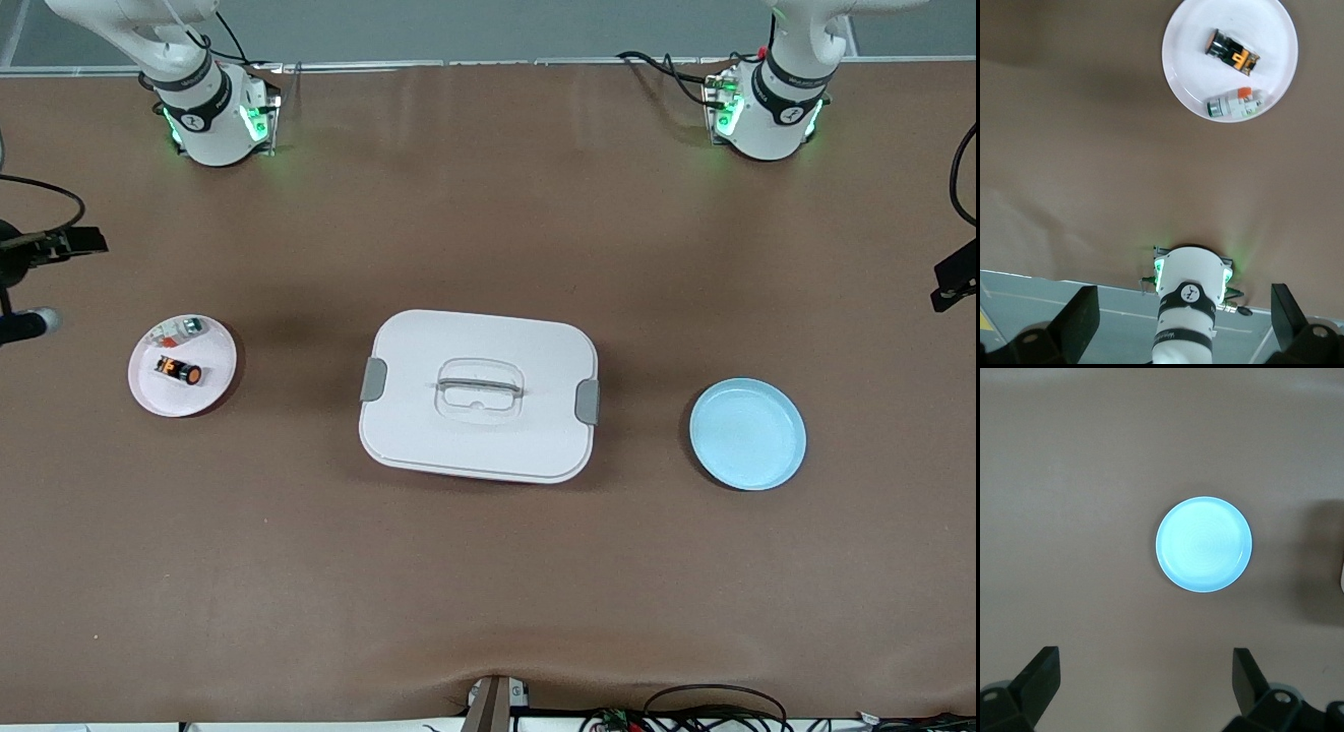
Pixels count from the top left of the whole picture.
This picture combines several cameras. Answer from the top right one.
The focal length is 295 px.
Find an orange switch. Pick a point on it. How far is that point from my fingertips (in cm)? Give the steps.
Where the fingertips would meet: at (1184, 290), depth ≈ 16.4 cm
Orange switch: at (1232, 51), depth ≈ 37.1 cm
Ahead = object depth - fingertip depth = 37.1 - 16.4 = 20.7 cm
Right of the fingertips ≈ 4.8 cm
Down from the fingertips ≈ -22.7 cm
Distance = √(ahead² + right² + down²) = √(20.7² + 4.8² + (-22.7)²) = 31.1 cm
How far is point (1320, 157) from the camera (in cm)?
49.7
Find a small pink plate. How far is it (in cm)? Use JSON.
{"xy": [1191, 72], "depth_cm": 42.2}
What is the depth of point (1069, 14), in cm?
39.7
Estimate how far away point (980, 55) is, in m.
0.44
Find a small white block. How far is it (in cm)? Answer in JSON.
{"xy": [1236, 105], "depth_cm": 42.2}
